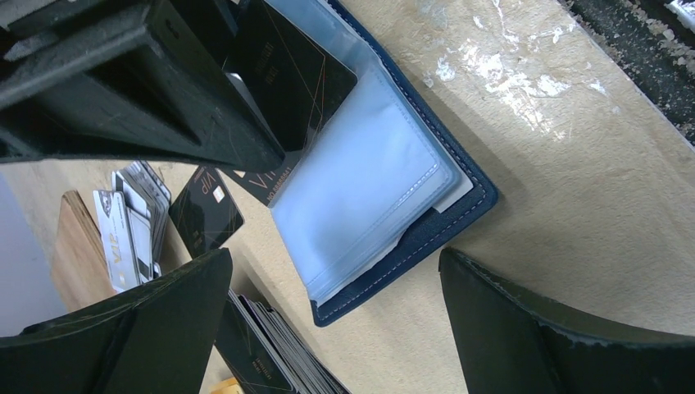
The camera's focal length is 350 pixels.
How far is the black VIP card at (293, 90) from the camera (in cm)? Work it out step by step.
Physical span: about 4.9 cm
Edge pixels: (235, 44), (328, 118)
Span in the image = sqrt((328 - 235)^2 + (118 - 44)^2) = 119 px
Distance = focal length * physical span / span in the image = 350 * 4.9 / 119 = 14.4 cm
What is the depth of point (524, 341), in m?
0.078
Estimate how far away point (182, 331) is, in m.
0.104
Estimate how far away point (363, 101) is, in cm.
14.3
